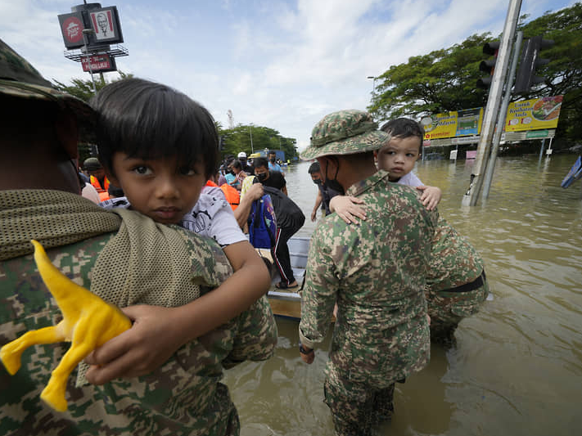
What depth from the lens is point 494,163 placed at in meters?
7.97

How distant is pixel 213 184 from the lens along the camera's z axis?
323 cm

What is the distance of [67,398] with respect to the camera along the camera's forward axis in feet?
1.97

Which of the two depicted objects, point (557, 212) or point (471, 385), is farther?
point (557, 212)

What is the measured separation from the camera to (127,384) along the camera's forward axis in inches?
24.1

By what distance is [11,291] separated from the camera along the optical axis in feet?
1.63

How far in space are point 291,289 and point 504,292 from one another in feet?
10.9

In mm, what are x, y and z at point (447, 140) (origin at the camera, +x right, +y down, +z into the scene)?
(13709, -6813, 21958)

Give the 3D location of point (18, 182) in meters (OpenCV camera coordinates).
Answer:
(-0.62, -0.08, 0.55)

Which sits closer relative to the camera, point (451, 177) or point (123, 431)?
point (123, 431)

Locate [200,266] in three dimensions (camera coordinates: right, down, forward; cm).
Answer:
(-24, 13, 66)

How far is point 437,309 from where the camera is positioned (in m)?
2.49

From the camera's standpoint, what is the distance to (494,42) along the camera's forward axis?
245 inches

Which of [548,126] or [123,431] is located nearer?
[123,431]

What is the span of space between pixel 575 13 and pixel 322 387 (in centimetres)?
3288

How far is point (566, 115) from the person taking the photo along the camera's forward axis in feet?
74.1

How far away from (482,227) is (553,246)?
1.39 metres

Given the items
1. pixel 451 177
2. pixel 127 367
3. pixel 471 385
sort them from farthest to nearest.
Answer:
pixel 451 177
pixel 471 385
pixel 127 367

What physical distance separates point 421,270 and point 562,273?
4613mm

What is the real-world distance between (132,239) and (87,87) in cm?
3313

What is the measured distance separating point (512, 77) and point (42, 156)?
9.64 metres

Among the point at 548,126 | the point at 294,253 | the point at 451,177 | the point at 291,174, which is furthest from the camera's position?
the point at 291,174

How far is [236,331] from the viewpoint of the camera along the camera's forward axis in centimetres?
85
